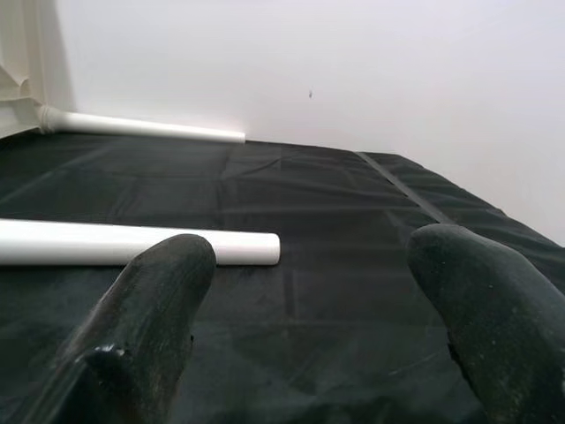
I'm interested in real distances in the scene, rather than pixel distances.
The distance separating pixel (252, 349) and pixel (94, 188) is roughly 27.9 centimetres.
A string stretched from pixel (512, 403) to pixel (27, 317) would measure 22.9 centimetres.
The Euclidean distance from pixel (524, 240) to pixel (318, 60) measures 50.7 centimetres.
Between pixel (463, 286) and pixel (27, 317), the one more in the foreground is pixel (463, 286).
